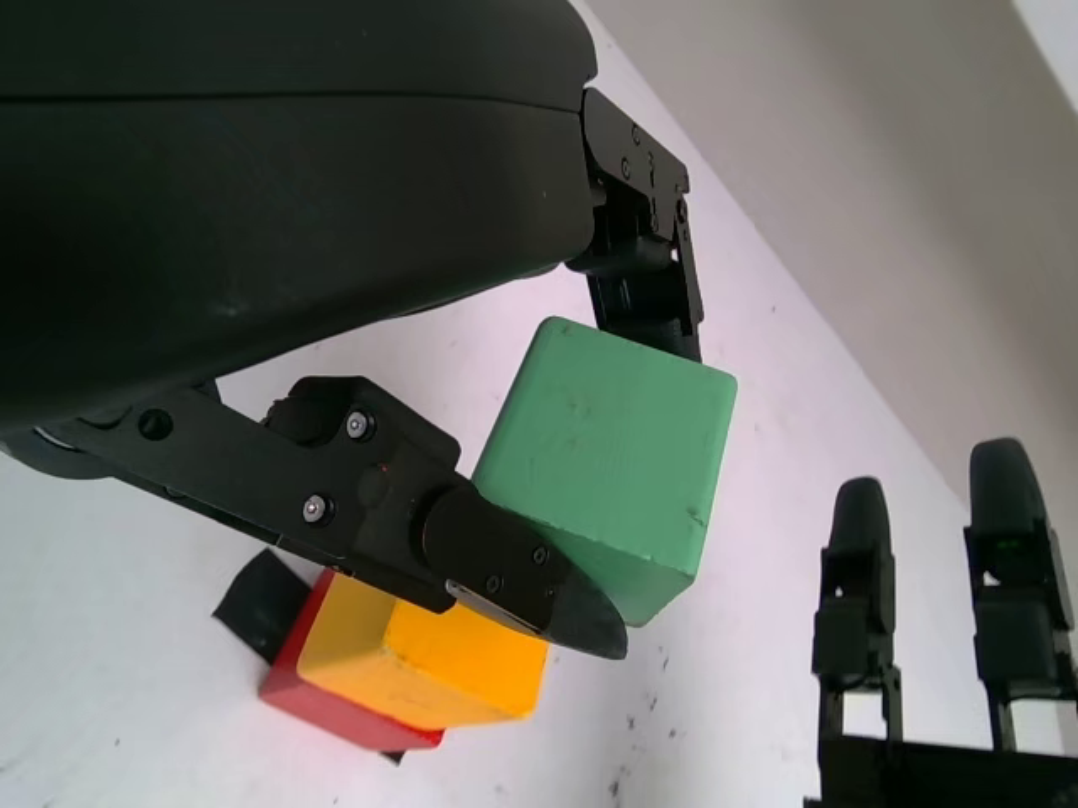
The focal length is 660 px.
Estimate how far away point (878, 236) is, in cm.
58.9
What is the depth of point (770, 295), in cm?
60.6
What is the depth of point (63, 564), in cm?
19.9
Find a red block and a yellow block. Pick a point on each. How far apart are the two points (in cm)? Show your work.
Red block: at (287, 691), depth: about 20.5 cm
Yellow block: at (455, 669), depth: about 16.3 cm
Difference in the image plane: about 6.3 cm
Depth difference = 20.5 - 16.3 = 4.2 cm
Total distance = sqrt(difference in the image plane^2 + depth difference^2) = sqrt(6.3^2 + 4.2^2) = 7.6 cm
